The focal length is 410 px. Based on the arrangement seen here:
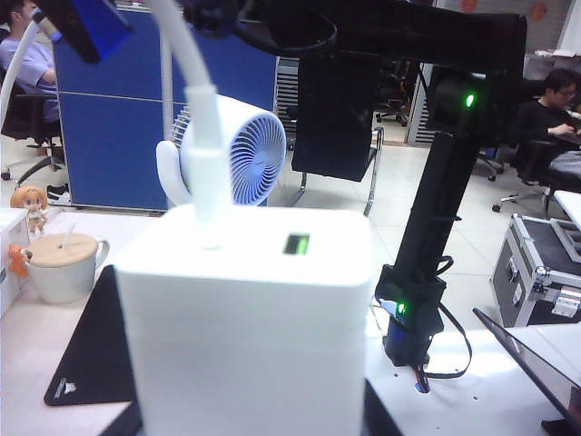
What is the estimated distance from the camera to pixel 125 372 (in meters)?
0.535

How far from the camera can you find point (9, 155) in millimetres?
3048

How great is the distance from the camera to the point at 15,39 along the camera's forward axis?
2491 millimetres

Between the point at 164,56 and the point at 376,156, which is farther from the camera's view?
the point at 376,156

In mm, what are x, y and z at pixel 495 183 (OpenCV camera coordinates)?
(1841, -339, 3871)

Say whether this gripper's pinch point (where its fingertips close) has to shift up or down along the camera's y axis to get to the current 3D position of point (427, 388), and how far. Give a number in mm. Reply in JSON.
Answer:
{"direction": "down", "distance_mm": 188}

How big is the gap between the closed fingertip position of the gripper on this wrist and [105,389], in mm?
504

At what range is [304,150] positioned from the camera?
2.741 m

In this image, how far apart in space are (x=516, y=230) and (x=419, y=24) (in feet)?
5.660

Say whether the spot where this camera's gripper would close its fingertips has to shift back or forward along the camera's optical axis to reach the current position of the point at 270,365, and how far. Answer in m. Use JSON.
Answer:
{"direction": "back", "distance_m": 0.023}

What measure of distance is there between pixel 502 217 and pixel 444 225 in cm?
293.2

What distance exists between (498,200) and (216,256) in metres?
3.756

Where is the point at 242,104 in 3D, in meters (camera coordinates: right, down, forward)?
(-0.101, -0.209, 0.749)

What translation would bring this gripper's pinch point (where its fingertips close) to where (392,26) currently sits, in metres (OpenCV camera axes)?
(0.088, -0.198, 0.251)

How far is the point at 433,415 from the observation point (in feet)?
1.711

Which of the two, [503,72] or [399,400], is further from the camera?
[399,400]

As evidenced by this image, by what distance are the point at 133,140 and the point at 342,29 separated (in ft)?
7.876

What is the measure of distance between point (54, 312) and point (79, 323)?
55 millimetres

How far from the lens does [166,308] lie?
0.228ft

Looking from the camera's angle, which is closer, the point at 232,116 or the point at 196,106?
the point at 196,106

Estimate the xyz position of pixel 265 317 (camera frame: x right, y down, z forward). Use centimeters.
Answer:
(-0.5, 1.6, 6.8)

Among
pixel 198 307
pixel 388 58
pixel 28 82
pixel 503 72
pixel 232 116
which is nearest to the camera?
pixel 198 307

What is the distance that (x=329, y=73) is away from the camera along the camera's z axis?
2460mm

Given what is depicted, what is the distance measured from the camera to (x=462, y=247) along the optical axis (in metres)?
2.593

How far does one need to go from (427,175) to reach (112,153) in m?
2.405

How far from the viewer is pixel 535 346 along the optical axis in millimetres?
663

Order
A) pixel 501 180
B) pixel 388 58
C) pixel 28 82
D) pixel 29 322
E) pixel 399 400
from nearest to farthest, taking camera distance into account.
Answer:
pixel 388 58 → pixel 399 400 → pixel 29 322 → pixel 28 82 → pixel 501 180
